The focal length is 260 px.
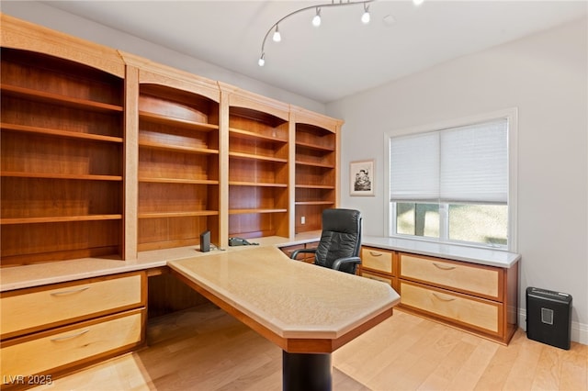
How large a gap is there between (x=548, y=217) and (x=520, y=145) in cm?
75

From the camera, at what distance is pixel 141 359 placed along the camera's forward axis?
2.06 metres

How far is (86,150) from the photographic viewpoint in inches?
93.1

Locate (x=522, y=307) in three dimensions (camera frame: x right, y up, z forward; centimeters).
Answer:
(230, -113, 261)

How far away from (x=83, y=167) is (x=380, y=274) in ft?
10.9

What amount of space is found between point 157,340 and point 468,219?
3524 mm

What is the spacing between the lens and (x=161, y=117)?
2533 millimetres

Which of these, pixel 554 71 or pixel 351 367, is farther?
pixel 554 71

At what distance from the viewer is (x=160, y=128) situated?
276 centimetres

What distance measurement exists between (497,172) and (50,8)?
451cm

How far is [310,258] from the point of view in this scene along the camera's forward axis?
3.38 meters

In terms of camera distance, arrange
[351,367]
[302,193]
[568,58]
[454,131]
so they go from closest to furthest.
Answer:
[351,367] → [568,58] → [454,131] → [302,193]

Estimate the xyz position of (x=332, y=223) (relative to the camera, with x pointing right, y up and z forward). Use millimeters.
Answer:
(427, -314, 2893)

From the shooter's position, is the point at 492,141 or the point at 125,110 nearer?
the point at 125,110

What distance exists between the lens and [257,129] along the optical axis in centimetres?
355

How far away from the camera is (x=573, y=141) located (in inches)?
92.7

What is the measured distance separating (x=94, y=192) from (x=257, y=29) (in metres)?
2.17

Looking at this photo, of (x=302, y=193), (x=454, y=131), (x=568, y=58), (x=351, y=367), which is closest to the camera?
(x=351, y=367)

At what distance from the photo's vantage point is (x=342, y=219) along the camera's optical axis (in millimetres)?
2805

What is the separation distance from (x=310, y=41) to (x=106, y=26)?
1963mm

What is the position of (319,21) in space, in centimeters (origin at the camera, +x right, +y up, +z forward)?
(19, 134, 199)

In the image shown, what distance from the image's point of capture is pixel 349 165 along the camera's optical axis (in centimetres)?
419

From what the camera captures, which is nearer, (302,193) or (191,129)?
(191,129)
